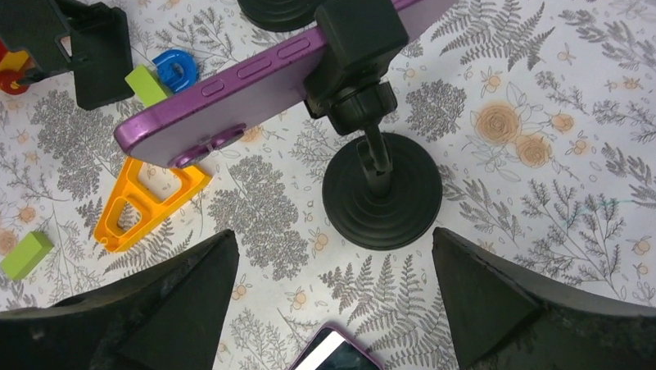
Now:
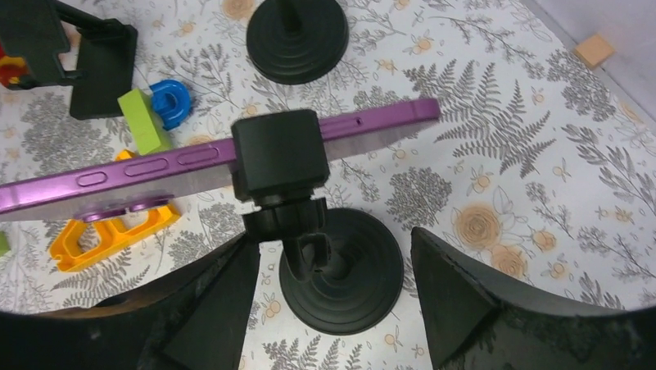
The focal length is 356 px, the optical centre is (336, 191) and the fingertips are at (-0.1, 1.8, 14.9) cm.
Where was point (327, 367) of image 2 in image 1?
[384, 282]
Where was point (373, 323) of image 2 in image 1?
[419, 233]
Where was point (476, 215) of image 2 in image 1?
[494, 113]
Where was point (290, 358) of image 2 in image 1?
[347, 282]
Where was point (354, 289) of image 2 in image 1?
[397, 204]
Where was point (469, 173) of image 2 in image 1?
[479, 76]
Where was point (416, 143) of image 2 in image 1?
[423, 60]
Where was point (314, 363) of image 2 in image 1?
[372, 281]
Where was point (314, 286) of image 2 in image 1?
[360, 208]
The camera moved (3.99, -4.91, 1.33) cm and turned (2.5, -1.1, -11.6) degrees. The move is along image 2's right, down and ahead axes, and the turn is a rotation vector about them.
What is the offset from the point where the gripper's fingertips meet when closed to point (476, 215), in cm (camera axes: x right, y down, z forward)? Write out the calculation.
In image 1: (494, 113)
Lens distortion: small
Corrected for the turn = (494, 113) rotated by (-2.5, 1.1, 11.6) degrees = (512, 162)
Disparity in y = 162 - 215 = -53 px
Pixels from centre = 162 - 191 = -29 px
Depth = (focal length * move down - pixels from centre * move ahead) / disparity = (356 * (-4.91) - (-29) * 1.33) / (-53) = (-1747.96 - (-38.57)) / (-53) = -1709.39 / (-53) = 32.3 cm
Right of the camera = (x - centre x) * depth / focal length = (476 - 336) * 32.3 / 356 = 12.7 cm
Down from the camera = (y - centre y) * depth / focal length = (215 - 191) * 32.3 / 356 = 2.2 cm
Offset = (right, down, depth) - fingertips = (12.7, 2.2, 32.3) - (-0.1, 1.8, 14.9) = (12.8, 0.4, 17.4) cm
Between the fingers? no
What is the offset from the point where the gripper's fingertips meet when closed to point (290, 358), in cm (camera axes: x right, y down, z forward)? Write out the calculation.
In image 1: (347, 282)
Lens distortion: small
Corrected for the turn = (347, 282) rotated by (-2.5, 1.1, 11.6) degrees = (334, 300)
Disparity in y = 300 - 358 = -58 px
Pixels from centre = 300 - 191 = 109 px
Depth = (focal length * move down - pixels from centre * move ahead) / disparity = (356 * (-4.91) - 109 * 1.33) / (-58) = (-1747.96 - 144.97) / (-58) = -1892.93 / (-58) = 32.6 cm
Right of the camera = (x - centre x) * depth / focal length = (290 - 336) * 32.6 / 356 = -4.2 cm
Down from the camera = (y - centre y) * depth / focal length = (358 - 191) * 32.6 / 356 = 15.3 cm
Offset = (right, down, depth) - fingertips = (-4.2, 15.3, 32.6) - (-0.1, 1.8, 14.9) = (-4.1, 13.5, 17.7) cm
Between the fingers? no
